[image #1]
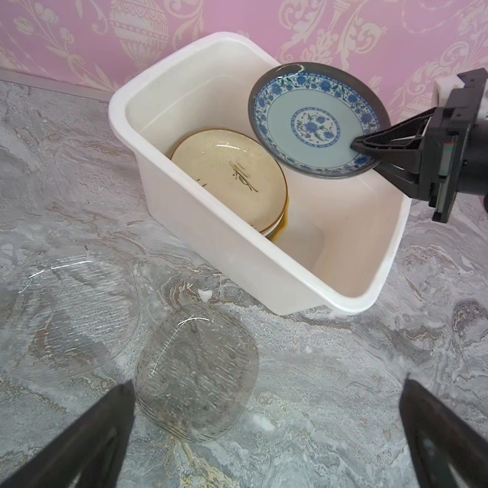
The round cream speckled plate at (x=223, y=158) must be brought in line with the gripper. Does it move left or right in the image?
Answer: Right
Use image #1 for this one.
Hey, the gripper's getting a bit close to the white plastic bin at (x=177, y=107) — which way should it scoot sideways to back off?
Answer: Right
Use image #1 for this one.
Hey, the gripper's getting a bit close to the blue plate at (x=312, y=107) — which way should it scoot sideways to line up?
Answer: Right
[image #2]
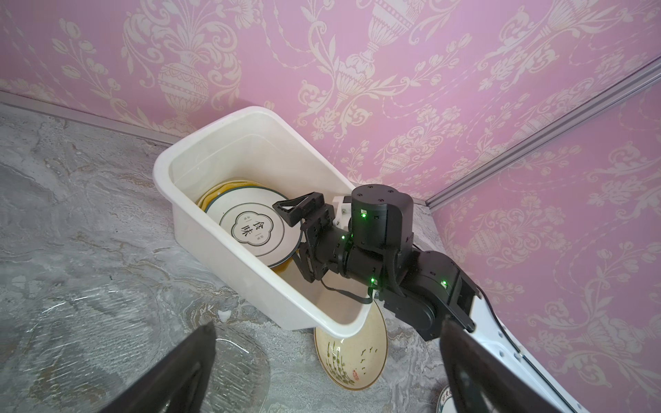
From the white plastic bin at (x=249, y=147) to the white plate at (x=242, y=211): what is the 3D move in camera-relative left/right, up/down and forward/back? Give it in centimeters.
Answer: Left: 1.7 centimeters, down: 11.5 centimeters, forward: 1.0 centimeters
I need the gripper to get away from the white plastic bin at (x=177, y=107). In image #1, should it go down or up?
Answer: Down
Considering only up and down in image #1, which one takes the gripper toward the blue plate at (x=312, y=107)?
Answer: Up
